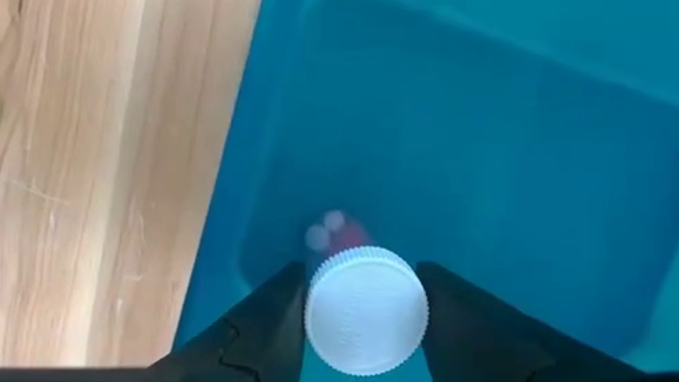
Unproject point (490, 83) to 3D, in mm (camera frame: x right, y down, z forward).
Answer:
(51, -37, 155)

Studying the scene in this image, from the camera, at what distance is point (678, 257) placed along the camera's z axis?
17.8 cm

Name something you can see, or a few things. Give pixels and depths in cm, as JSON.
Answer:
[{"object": "white-capped pill bottle", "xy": [366, 311], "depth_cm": 9.1}, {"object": "teal basket", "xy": [483, 158], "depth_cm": 15.9}]

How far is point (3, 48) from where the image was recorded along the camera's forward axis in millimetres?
127

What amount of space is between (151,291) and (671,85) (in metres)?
0.20

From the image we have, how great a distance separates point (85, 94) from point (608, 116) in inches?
6.97

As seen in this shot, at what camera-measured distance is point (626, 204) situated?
0.563ft

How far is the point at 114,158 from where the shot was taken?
138 mm

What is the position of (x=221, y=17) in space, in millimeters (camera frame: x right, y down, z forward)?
(-36, -53, 137)

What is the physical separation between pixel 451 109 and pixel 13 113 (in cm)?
13.9

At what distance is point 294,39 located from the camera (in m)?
0.14

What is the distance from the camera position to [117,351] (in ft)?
0.48

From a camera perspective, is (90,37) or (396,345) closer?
(396,345)

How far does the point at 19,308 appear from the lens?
13.9 centimetres

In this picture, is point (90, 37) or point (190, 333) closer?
point (90, 37)

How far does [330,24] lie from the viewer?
0.468 feet

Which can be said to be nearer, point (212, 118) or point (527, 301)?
point (212, 118)
